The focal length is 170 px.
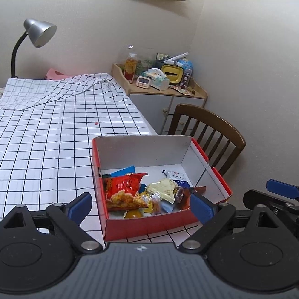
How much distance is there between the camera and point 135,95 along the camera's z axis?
89.4 cm

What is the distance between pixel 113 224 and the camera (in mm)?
256

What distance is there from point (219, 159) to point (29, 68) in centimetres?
128.9

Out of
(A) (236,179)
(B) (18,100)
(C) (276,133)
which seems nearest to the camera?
(B) (18,100)

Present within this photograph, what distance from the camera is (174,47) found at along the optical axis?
3.709 feet

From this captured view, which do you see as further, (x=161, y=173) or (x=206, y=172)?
(x=161, y=173)

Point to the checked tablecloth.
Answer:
(27, 149)

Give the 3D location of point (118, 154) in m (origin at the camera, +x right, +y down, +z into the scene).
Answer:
(-0.080, 0.013, 0.438)

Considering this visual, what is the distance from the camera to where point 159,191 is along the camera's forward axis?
0.380 m

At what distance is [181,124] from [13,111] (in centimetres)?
95.9

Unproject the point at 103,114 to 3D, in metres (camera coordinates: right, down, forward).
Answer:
(-0.186, -0.143, 0.680)

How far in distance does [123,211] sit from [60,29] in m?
1.038

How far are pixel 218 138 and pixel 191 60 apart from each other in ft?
2.326

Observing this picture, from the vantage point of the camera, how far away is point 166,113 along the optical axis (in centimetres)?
107.4

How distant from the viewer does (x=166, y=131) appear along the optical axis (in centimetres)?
118.5

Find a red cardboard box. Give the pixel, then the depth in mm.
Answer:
[166,226], 331 mm

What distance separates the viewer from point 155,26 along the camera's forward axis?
97.1 centimetres

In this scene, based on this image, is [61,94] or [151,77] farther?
[151,77]

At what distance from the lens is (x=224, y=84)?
1.003 meters
